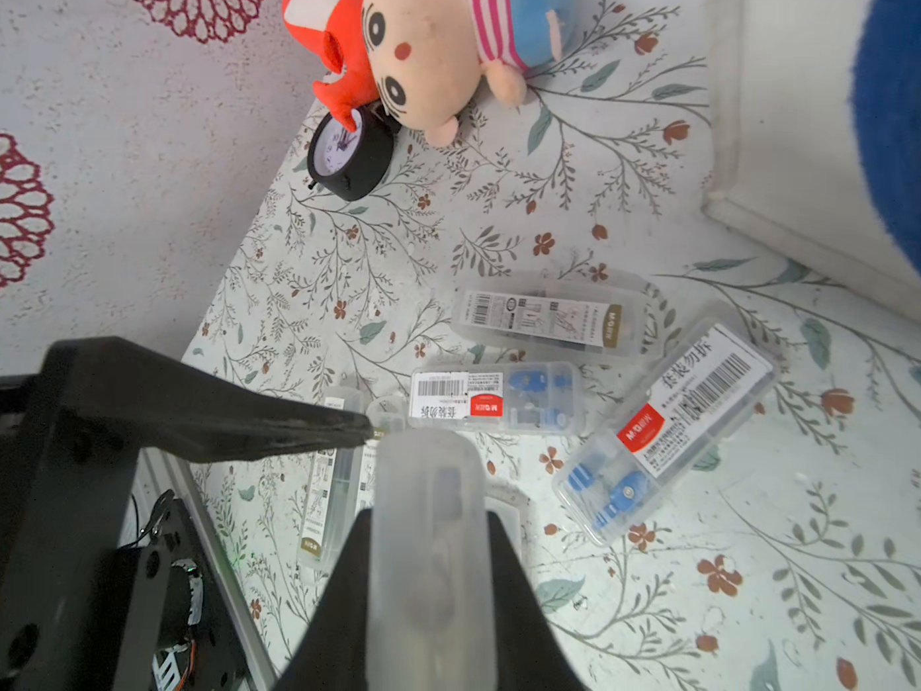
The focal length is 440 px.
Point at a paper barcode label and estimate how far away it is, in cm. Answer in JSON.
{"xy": [718, 369], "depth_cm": 22.5}
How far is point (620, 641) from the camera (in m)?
0.23
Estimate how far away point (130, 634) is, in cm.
11.7
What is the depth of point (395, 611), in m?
0.07
